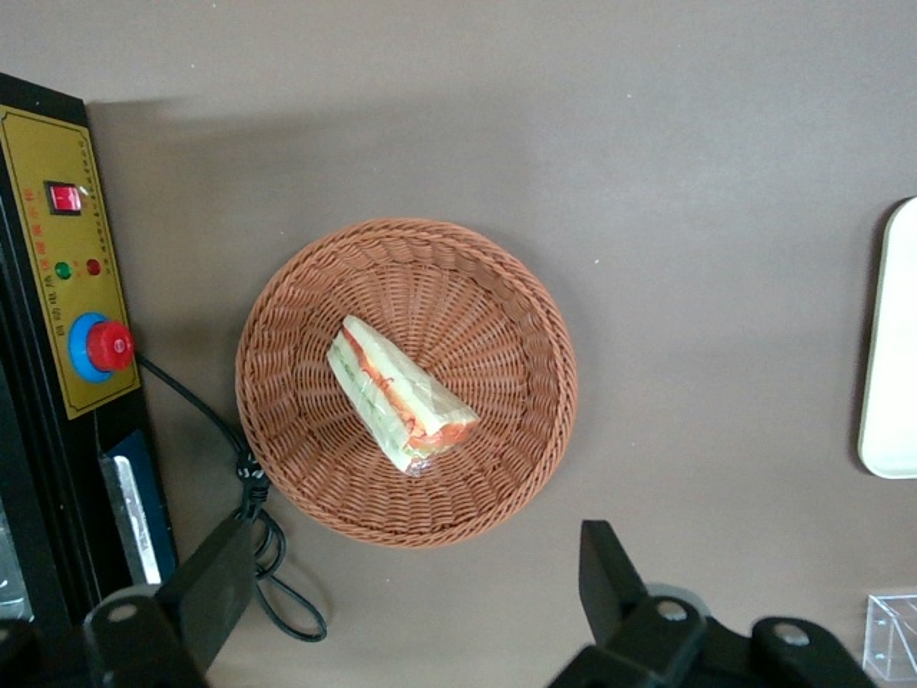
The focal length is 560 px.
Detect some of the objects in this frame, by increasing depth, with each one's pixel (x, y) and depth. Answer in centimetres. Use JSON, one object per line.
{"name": "wrapped sandwich", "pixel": [410, 414], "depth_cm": 41.2}
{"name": "black and yellow machine", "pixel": [86, 519], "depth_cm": 42.1}
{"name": "brown wicker basket", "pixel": [466, 310], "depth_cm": 49.5}

